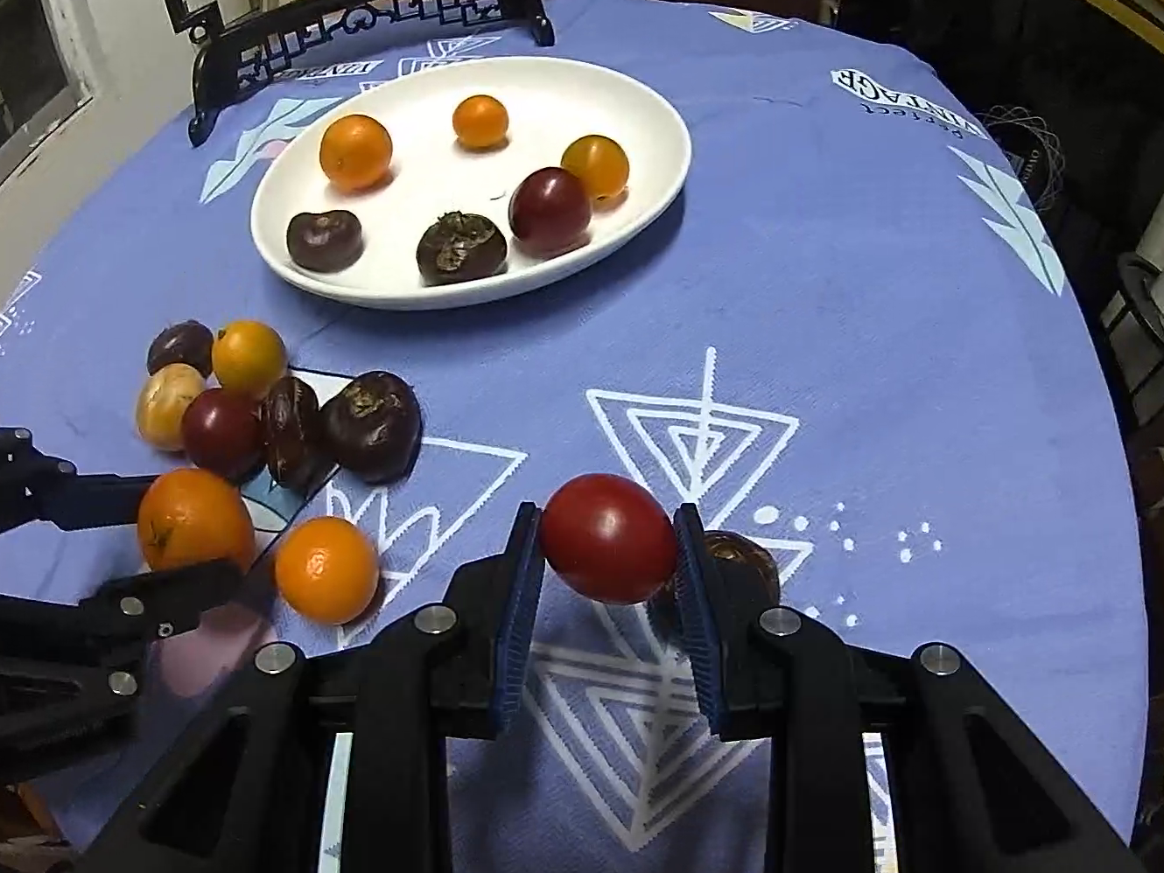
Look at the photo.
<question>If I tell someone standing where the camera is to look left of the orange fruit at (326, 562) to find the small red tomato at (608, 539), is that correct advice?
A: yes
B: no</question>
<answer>B: no</answer>
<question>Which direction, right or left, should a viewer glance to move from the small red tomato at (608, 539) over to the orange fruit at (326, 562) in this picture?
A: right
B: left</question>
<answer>B: left</answer>
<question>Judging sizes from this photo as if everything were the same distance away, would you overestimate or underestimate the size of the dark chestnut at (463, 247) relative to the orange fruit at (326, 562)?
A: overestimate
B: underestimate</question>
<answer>B: underestimate</answer>
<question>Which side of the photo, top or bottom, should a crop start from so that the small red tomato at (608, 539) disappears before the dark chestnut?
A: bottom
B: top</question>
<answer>A: bottom</answer>
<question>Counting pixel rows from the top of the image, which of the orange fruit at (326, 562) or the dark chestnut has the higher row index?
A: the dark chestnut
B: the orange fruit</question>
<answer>B: the orange fruit</answer>
